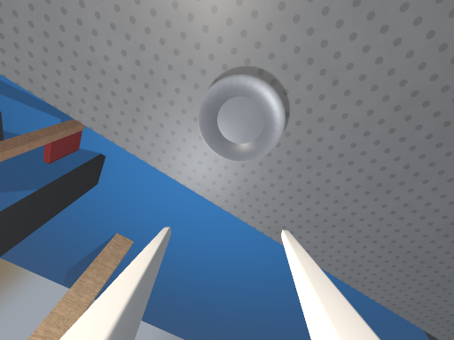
you need to point at the plate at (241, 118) - up or down in your camera picture?

up

you need to point at the surface at (242, 57) - up or down in your camera picture?

up

how far in front of the tool tip is the plate, along the approach
Measure in centimetres. Just the number.

25.6

